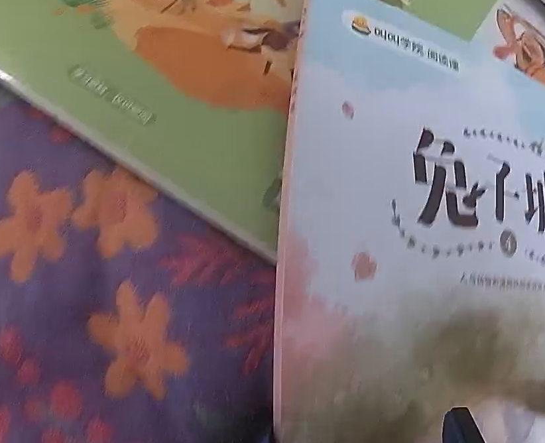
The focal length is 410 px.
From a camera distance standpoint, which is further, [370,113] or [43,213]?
[370,113]

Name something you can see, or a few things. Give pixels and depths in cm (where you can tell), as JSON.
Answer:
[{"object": "green book", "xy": [180, 56], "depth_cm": 11.8}, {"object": "pale blue book", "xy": [432, 295], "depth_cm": 12.7}, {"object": "flowered cloth", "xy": [1, 302]}]

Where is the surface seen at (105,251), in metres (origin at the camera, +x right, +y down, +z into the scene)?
(-0.048, 0.006, 0.109)

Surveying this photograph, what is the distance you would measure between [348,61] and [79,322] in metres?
0.115

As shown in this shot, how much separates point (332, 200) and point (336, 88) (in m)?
0.038

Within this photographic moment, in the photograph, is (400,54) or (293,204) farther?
(400,54)

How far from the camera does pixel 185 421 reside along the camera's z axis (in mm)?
102

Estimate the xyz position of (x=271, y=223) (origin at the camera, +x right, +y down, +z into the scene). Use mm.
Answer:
(0, 0, 117)

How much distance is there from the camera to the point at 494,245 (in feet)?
0.459

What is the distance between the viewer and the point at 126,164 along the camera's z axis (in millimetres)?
110

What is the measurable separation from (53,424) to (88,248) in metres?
0.049

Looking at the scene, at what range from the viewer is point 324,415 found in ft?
0.356

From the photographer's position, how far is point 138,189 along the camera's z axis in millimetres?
117

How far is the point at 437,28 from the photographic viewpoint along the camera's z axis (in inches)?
5.96

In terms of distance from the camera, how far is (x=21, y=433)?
8.7cm

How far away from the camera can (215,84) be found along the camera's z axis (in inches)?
4.70

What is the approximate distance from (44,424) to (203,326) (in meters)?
0.055
